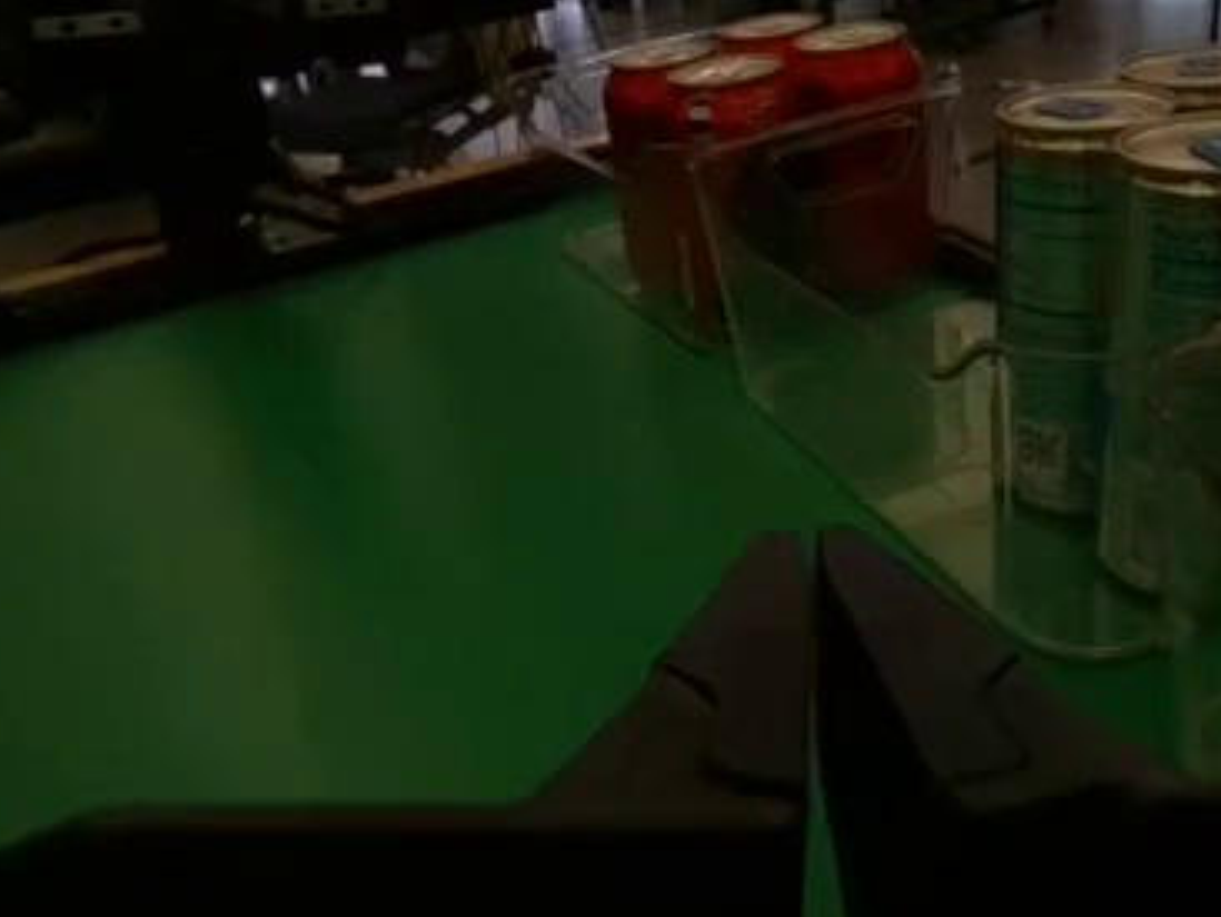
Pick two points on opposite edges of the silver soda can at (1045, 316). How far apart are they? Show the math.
Actual size ≈ 13.7 cm
Endpoints: (1011, 489), (1092, 83)
Size in the image = √((1092 − 1011)² + (489 − 83)²) = 414 px
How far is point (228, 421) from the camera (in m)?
0.538
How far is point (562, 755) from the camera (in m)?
0.310
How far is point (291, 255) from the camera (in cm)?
72.4
